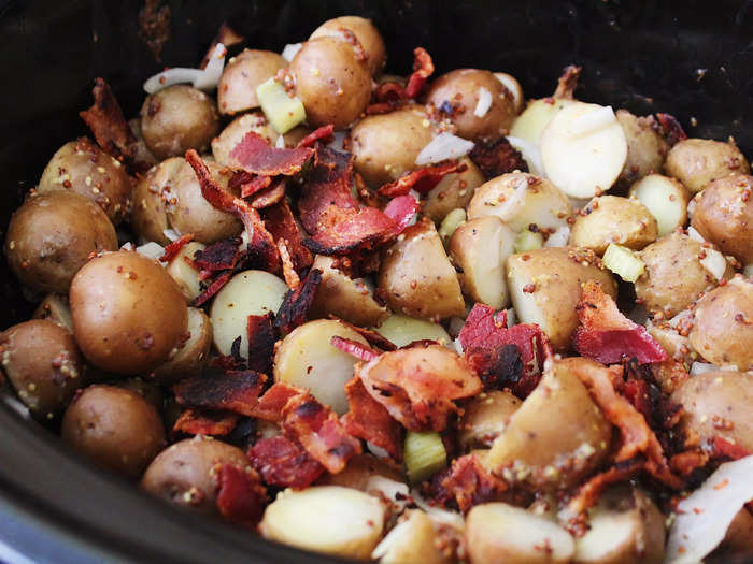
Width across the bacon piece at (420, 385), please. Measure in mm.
26
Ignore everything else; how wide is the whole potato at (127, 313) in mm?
39
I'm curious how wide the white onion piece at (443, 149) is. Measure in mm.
10
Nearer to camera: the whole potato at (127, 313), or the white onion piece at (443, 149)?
whole potato
